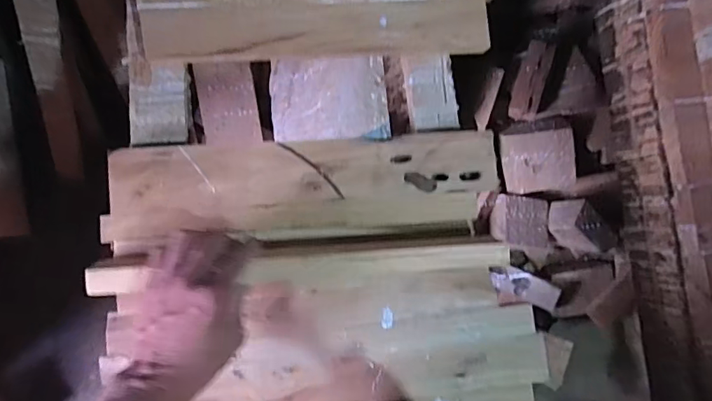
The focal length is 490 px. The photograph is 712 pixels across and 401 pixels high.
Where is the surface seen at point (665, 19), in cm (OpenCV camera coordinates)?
(36.4, -21.7, 62.5)

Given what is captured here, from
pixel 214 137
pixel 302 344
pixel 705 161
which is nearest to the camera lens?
pixel 302 344

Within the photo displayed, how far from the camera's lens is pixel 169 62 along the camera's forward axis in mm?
511

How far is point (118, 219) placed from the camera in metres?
0.476

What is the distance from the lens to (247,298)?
1.639 ft

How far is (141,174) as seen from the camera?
0.481 metres

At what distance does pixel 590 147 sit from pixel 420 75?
0.780 metres

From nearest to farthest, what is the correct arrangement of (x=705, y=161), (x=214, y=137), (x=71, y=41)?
1. (x=705, y=161)
2. (x=71, y=41)
3. (x=214, y=137)

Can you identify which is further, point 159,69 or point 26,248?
point 26,248

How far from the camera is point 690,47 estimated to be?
0.626 m

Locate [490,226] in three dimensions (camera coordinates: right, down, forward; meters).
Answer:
(0.325, 0.063, 1.265)

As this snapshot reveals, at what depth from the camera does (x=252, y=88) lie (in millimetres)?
1062

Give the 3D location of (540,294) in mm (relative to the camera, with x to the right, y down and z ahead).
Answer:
(444, 229, 1274)

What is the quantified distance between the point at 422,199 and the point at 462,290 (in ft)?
0.347

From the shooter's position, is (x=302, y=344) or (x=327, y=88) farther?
(x=327, y=88)

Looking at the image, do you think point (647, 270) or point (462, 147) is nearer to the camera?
point (462, 147)

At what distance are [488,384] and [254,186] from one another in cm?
32.6

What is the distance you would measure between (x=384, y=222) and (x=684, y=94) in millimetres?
407

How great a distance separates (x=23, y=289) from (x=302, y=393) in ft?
3.026

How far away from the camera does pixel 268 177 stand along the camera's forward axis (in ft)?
1.675

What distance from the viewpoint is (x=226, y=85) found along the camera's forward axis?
3.434ft

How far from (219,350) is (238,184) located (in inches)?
6.85

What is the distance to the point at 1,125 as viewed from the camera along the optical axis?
3.383 ft
